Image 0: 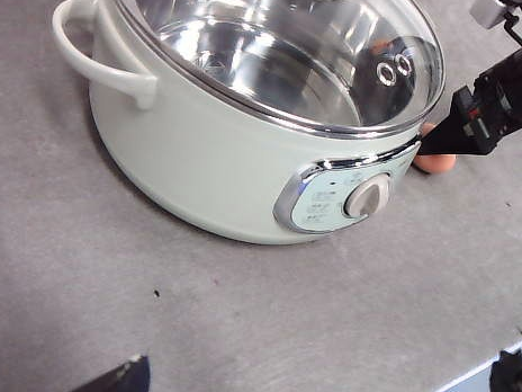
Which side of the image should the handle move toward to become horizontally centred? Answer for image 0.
right
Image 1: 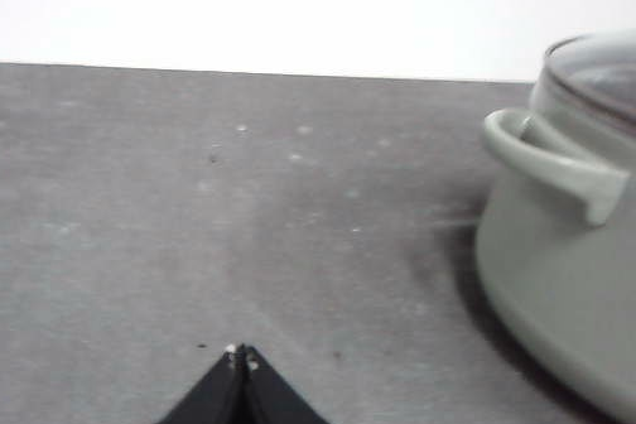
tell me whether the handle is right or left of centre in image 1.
right
